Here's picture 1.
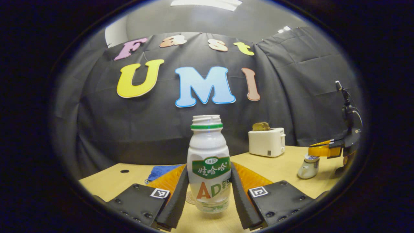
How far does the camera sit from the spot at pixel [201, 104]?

~60.0 centimetres

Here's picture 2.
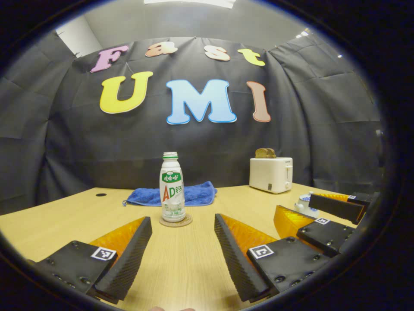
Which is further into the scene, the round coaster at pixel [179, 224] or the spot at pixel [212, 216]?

The spot at pixel [212, 216]

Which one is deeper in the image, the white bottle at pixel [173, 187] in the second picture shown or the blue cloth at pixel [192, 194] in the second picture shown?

The blue cloth

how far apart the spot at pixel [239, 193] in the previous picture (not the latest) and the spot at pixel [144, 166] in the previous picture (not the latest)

~64.4 centimetres

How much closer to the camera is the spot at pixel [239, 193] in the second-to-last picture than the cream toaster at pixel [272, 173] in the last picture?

52.1 centimetres

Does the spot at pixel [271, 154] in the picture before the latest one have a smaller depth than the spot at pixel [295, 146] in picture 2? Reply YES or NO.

YES

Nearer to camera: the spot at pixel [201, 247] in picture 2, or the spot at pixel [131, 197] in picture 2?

The spot at pixel [201, 247] in picture 2

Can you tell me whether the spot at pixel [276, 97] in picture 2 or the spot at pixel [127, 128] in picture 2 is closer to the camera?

The spot at pixel [127, 128] in picture 2

